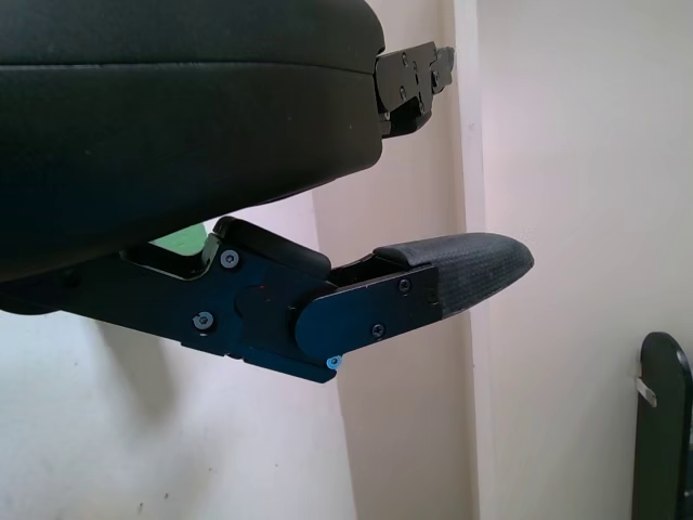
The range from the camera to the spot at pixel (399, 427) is 62 centimeters.
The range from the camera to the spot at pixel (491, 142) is 51 centimeters.
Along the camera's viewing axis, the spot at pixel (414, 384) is 60 centimeters out.
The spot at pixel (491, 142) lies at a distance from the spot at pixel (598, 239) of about 18 centimeters.
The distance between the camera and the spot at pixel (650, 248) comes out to 53 centimeters.
